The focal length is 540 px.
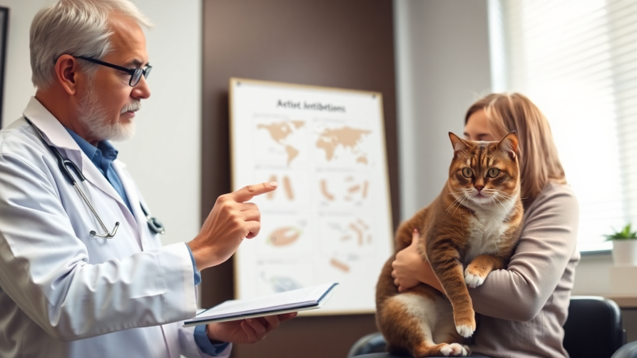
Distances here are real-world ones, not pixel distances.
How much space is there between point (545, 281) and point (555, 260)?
7 cm

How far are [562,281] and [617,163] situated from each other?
1.04 metres

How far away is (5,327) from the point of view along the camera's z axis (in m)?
1.22

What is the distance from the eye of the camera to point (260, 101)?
2.87m

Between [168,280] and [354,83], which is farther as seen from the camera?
[354,83]

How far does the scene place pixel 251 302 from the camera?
136 cm

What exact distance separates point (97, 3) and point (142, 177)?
1.32m

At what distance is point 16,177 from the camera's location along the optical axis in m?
1.14

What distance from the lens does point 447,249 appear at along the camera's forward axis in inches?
53.9

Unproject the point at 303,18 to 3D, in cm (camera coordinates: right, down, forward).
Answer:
(-9, -91, 310)

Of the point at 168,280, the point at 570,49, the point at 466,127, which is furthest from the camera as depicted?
the point at 570,49

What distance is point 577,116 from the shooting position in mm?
2420

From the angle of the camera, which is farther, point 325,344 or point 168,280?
point 325,344

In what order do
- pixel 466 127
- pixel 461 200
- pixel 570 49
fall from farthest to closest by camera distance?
1. pixel 570 49
2. pixel 466 127
3. pixel 461 200

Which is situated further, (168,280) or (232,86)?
(232,86)

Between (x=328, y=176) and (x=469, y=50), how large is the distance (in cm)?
102

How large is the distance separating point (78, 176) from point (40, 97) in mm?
271

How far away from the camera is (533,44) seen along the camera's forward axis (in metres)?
2.67

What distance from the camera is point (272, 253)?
8.97ft

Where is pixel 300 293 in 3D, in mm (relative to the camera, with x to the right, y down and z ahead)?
(-42, 271, 1282)

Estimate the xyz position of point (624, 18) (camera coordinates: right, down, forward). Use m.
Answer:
(1.26, -0.66, 2.24)

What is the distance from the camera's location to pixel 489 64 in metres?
2.79

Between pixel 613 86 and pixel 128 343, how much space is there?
210 centimetres
